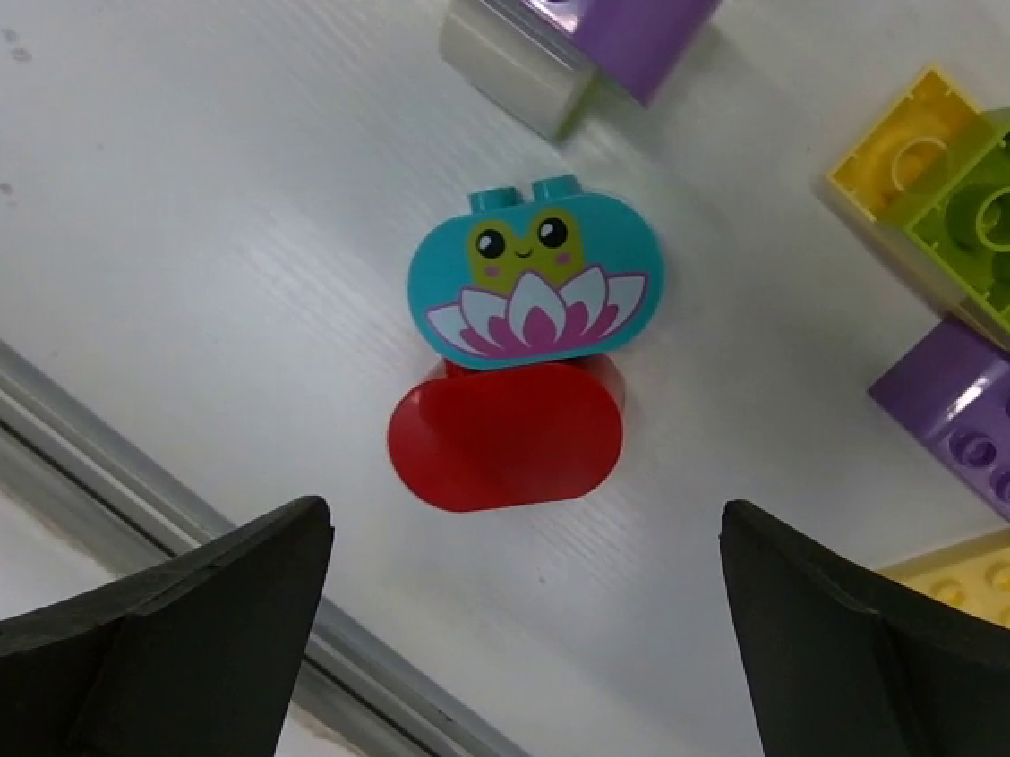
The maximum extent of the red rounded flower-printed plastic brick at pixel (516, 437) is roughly 62 mm.
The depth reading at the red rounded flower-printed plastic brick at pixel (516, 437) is 184 mm.
